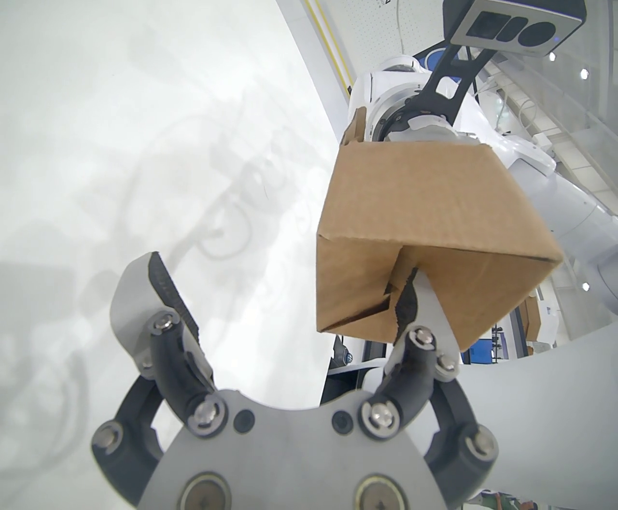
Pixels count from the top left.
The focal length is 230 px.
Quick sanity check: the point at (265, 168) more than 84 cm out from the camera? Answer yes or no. No
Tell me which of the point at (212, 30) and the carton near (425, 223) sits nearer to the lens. The carton near (425, 223)
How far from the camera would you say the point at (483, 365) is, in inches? 17.2 in
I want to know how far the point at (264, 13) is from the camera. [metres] 0.380 m
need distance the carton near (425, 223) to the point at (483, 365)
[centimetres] 51.5 cm
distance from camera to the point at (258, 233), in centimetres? 31.2 cm
